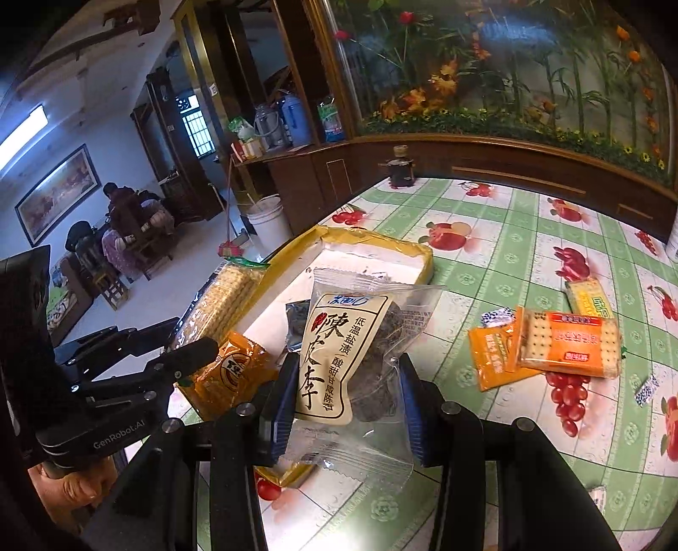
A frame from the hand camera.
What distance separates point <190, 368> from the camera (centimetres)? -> Somewhere near 13.6 centimetres.
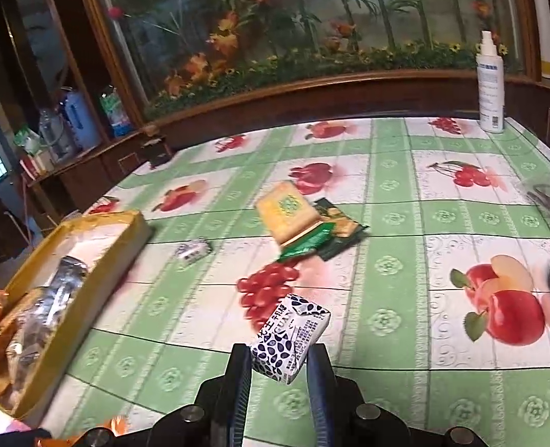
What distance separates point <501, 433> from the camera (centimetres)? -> Somewhere near 11.1 centimetres.
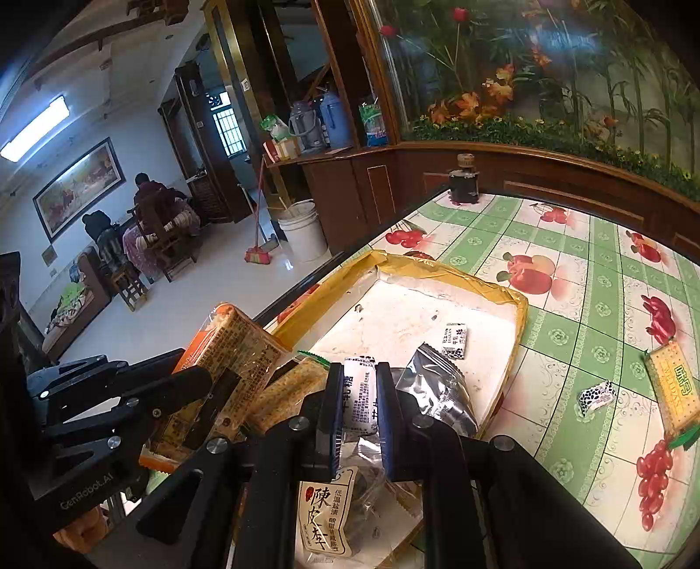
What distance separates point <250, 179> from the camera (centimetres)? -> Somewhere near 341.8 centimetres.
